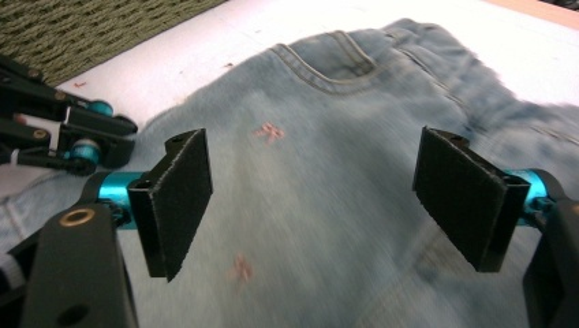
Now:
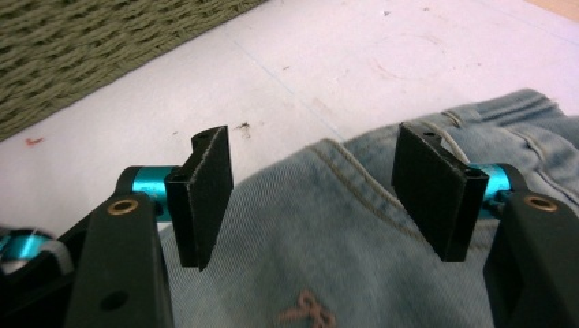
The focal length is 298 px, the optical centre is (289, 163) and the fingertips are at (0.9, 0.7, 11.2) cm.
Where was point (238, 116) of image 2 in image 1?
[225, 60]
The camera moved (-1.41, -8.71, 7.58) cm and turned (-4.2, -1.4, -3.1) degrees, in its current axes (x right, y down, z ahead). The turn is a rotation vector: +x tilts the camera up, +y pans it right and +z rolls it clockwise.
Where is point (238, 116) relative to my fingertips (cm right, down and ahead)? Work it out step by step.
Same point in image 1: (225, 60)
Lens distortion: small
With the camera's turn undone = (225, 60) rotated by (4.2, 1.4, 3.1) degrees = (237, 32)
Parallax in y = 32 - 116 = -84 px
Pixels from centre = 32 - 163 = -131 px
Depth = (focal length * move down - pixels from centre * move ahead) / parallax = (298 * (-8.71) - (-131) * 7.58) / (-84) = (-2595.58 - (-992.98)) / (-84) = -1602.6 / (-84) = 19.1 cm
Right of the camera = (x - centre x) * depth / focal length = (238 - 289) * 19.1 / 298 = -3.3 cm
Down from the camera = (y - centre y) * depth / focal length = (116 - 163) * 19.1 / 298 = -3.0 cm
From the fingertips = (right, down, depth) - fingertips = (-3.3, -3.0, 19.1) - (0.9, 0.7, 11.2) = (-4.2, -3.7, 7.9) cm
Between the fingers? no
